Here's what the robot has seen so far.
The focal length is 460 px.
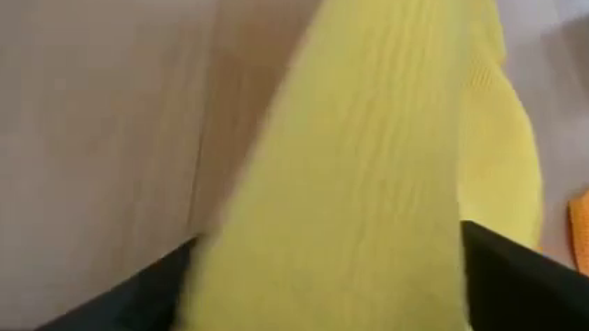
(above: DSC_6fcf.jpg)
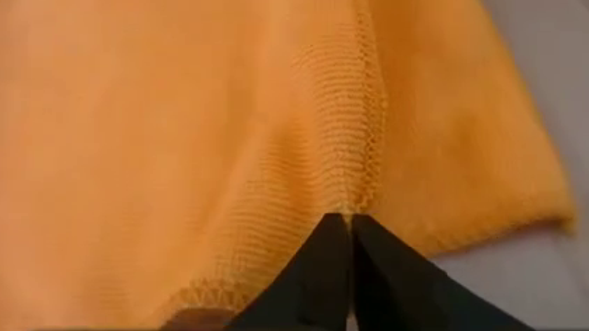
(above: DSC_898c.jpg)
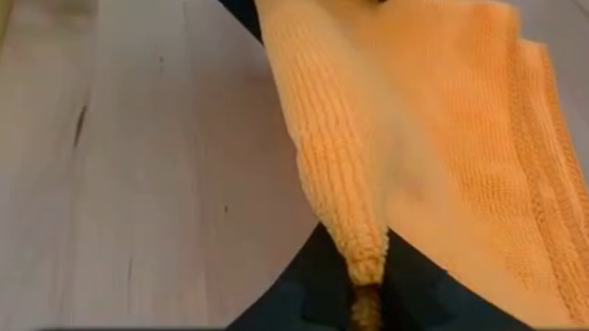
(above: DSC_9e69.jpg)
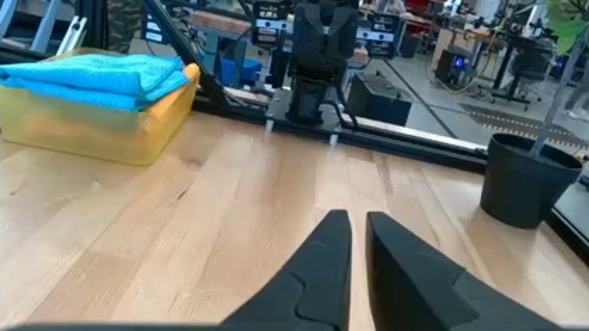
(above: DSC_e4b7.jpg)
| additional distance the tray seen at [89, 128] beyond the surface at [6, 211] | 0.105 meters |
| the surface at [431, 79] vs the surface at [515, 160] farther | the surface at [431, 79] |
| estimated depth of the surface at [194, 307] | 0.338 meters |
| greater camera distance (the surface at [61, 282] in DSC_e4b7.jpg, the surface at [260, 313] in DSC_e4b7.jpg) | the surface at [61, 282] in DSC_e4b7.jpg |
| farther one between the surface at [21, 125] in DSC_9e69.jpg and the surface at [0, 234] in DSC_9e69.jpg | the surface at [21, 125] in DSC_9e69.jpg |
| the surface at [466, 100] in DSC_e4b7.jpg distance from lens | 4.308 meters |
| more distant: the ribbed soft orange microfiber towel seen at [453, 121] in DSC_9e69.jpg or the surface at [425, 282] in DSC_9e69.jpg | the ribbed soft orange microfiber towel seen at [453, 121] in DSC_9e69.jpg |
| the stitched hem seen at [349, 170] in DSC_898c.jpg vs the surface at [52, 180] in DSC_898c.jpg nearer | the stitched hem seen at [349, 170] in DSC_898c.jpg |
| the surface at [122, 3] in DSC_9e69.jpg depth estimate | 0.268 meters |
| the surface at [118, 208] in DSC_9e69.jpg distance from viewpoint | 0.191 meters |
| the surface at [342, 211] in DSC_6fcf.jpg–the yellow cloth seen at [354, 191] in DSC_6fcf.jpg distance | 0.004 meters |
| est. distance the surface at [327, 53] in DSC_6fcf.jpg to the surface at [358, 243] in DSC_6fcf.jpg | 0.040 meters |
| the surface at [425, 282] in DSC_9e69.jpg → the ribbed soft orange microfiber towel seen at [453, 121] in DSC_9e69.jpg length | 0.143 meters |
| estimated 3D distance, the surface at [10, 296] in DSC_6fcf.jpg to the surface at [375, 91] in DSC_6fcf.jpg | 0.077 meters |
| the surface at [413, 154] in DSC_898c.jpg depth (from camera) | 0.131 meters |
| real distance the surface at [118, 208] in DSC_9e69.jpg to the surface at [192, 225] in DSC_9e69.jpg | 0.033 meters |
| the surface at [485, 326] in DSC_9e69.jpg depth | 0.057 meters |
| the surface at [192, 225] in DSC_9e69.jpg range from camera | 0.187 meters |
